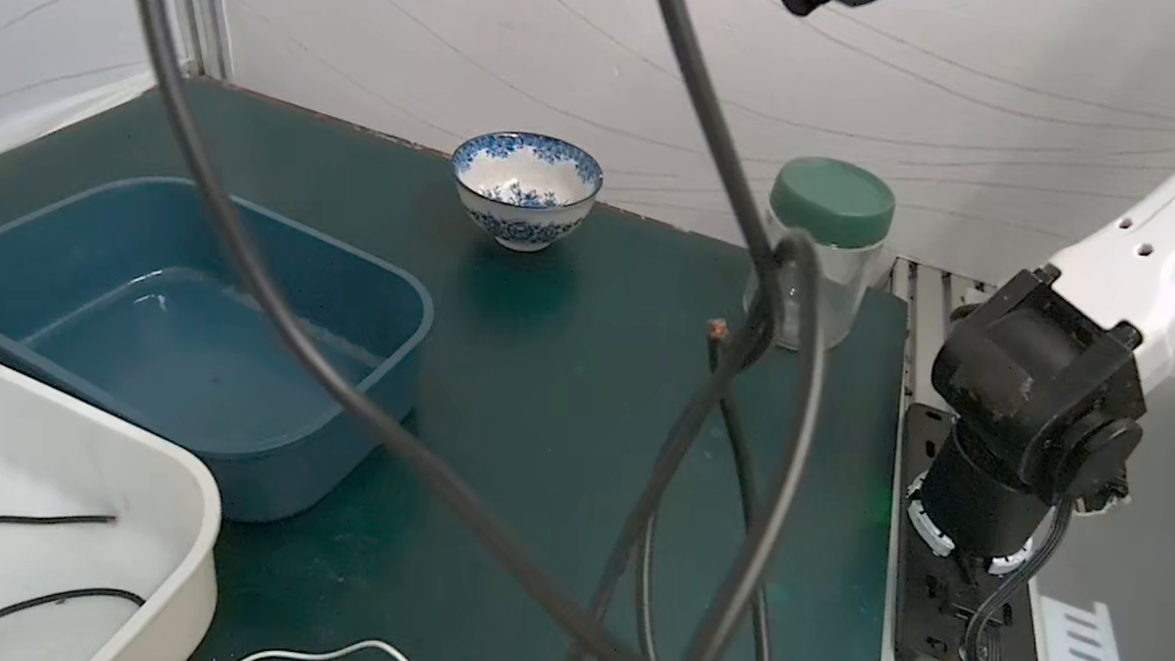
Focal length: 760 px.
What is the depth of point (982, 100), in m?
0.598
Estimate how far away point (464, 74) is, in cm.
73.3
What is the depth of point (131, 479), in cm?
35.7
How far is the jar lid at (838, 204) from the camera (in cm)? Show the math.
Physical size ≈ 7.8 cm
Endpoints: (775, 184), (891, 222)
Apparent size = √((891 − 775)² + (222 − 184)²) = 122 px
Depth = focal length × physical size ÷ apparent size = 760 × 7.8 ÷ 122 = 48.6 cm
